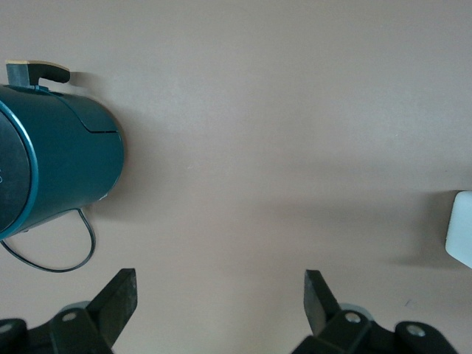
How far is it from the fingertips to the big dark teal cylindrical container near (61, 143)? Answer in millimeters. 361 millimeters.
